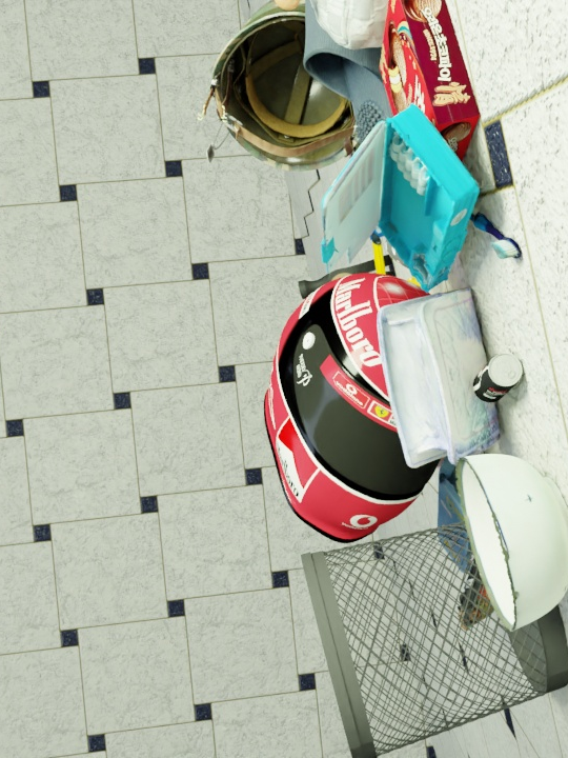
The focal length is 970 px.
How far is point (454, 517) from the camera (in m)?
1.161
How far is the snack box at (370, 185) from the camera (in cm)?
129.1
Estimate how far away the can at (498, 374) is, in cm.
86.7
